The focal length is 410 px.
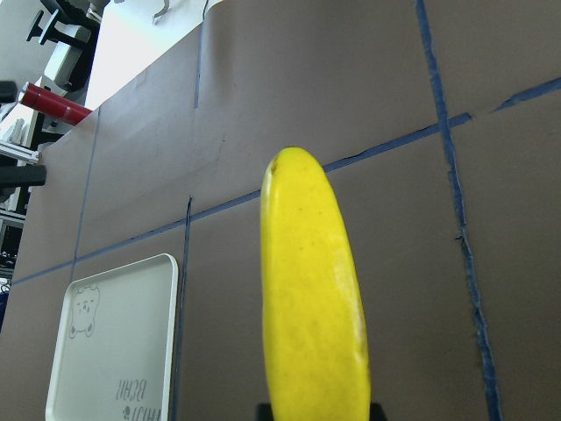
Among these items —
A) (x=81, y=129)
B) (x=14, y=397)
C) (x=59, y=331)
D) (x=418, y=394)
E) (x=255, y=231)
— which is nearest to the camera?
(x=418, y=394)

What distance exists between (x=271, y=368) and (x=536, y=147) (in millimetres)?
305

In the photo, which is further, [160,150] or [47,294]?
[47,294]

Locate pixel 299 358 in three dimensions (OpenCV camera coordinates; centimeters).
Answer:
(0.6, 4.9, 13.4)

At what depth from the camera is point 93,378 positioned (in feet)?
2.27

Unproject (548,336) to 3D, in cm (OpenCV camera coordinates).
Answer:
(19.3, 9.2, 29.3)

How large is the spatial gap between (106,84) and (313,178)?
1.31m

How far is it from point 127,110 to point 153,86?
0.10m

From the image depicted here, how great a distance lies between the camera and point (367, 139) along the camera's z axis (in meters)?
0.45

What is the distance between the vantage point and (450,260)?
353mm

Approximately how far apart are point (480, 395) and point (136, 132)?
76.6cm

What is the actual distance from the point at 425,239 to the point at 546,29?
210 mm

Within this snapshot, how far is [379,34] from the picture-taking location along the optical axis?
0.47 metres

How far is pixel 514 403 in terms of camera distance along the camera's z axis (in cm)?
29.5

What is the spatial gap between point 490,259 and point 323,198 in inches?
9.08

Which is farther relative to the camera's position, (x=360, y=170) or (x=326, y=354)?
(x=360, y=170)

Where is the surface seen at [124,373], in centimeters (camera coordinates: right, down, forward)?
(-24.8, 25.8, 63.8)

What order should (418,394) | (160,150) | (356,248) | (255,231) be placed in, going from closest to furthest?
(418,394)
(356,248)
(255,231)
(160,150)

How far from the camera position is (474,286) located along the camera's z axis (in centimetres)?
33.4

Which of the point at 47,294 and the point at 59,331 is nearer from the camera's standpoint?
the point at 59,331

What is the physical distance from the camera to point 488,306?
1.062 ft

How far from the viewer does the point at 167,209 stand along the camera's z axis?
0.68 meters

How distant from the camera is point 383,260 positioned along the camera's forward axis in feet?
1.29
